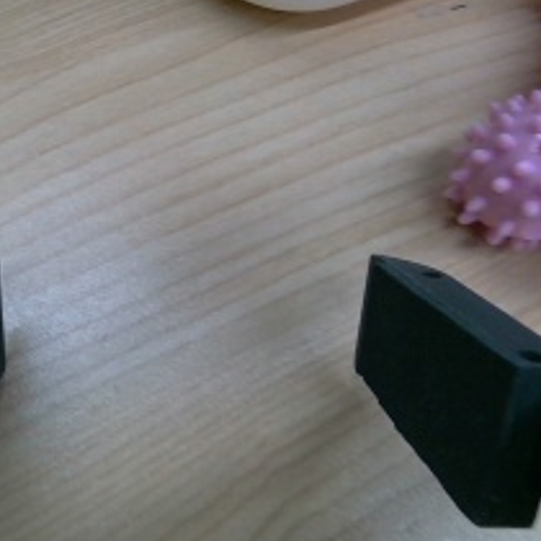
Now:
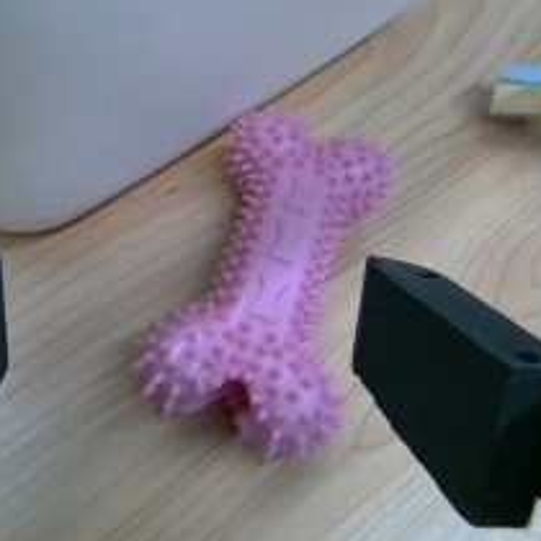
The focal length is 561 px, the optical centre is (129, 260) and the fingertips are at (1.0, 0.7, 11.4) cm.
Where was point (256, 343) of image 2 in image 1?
out of view
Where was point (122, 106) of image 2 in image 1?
out of view
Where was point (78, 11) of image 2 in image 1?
out of view
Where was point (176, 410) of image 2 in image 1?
[514, 235]
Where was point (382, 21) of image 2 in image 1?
out of view
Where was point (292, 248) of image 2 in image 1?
out of view
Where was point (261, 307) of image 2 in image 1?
out of view
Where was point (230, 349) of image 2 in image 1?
out of view
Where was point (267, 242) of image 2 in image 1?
out of view
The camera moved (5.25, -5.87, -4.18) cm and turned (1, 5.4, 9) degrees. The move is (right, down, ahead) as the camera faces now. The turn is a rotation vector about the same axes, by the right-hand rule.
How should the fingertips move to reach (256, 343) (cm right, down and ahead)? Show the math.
In image 1: out of view, so can't triangulate
Estimated depth ≈ 15.6 cm
Right of the camera = (x - centre x) × depth / focal length = (256 - 129) × 15.6 / 561 = 3.5 cm
Down from the camera = (y - centre y) × depth / focal length = (343 - 260) × 15.6 / 561 = 2.3 cm
From the fingertips = (right, down, depth) - fingertips = (3.5, 2.3, 15.6) - (1.0, 0.7, 11.4) = (2.5, 1.6, 4.2) cm
Between the fingers? no
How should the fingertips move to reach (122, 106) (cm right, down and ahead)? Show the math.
In image 1: out of view, so can't triangulate
Estimated depth ≈ 16.2 cm
Right of the camera = (x - centre x) × depth / focal length = (122 - 129) × 16.2 / 561 = -0.2 cm
Down from the camera = (y - centre y) × depth / focal length = (106 - 260) × 16.2 / 561 = -4.4 cm
From the fingertips = (right, down, depth) - fingertips = (-0.2, -4.4, 16.2) - (1.0, 0.7, 11.4) = (-1.2, -5.1, 4.8) cm
Between the fingers? no
